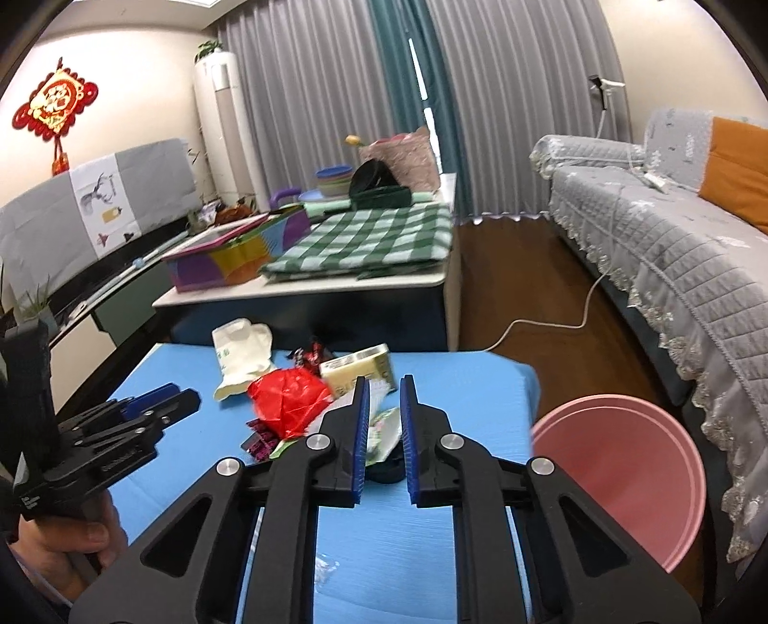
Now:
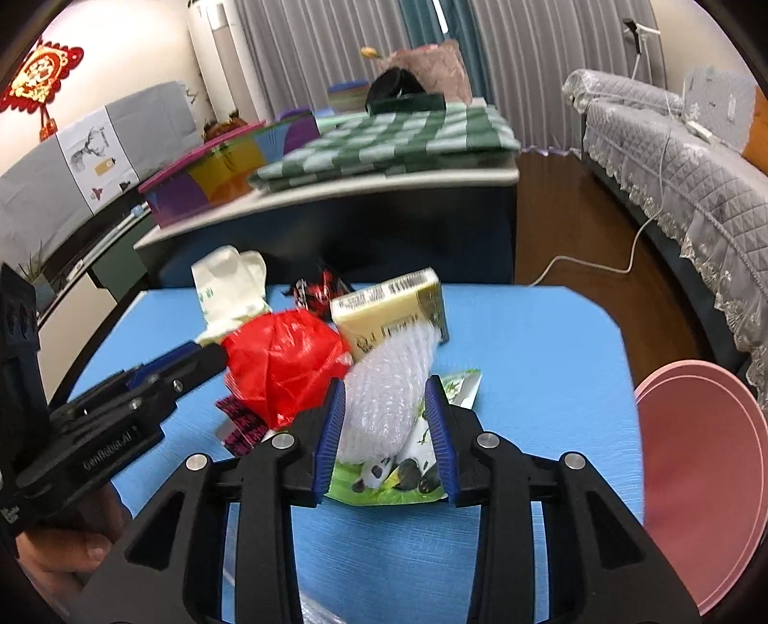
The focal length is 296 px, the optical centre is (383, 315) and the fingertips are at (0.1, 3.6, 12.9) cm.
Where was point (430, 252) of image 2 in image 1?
[390, 329]
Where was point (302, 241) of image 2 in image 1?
[297, 318]
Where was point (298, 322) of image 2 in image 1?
[300, 375]
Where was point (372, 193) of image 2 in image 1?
[347, 291]
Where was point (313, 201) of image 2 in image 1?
[307, 293]
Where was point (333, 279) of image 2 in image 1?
[321, 348]
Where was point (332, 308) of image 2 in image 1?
[321, 368]
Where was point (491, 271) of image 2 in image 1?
[431, 343]
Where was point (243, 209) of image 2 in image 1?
[255, 293]
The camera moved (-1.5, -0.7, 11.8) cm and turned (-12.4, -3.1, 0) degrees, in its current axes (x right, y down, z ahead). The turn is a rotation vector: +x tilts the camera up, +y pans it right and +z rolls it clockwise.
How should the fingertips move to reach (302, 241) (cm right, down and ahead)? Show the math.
Match in image 1: (297, 318)
Lens distortion: too large to triangulate
Depth ≈ 27.6 cm
Right of the camera ≈ -8.0 cm
Down from the camera ≈ -7.2 cm
From the fingertips = (right, down, depth) − fingertips = (-8.0, -7.2, 27.6) − (0.1, 3.6, 12.9) = (-8.1, -10.8, 14.7) cm
Between the fingers? no
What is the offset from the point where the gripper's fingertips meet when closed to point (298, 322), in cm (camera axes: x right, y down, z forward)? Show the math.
Match in image 1: (300, 375)
Lens distortion: too large to triangulate
Depth ≈ 18.5 cm
Right of the camera ≈ -5.5 cm
Down from the camera ≈ 0.4 cm
From the fingertips = (right, down, depth) − fingertips = (-5.5, 0.4, 18.5) − (0.1, 3.6, 12.9) = (-5.6, -3.2, 5.6) cm
Between the fingers? no
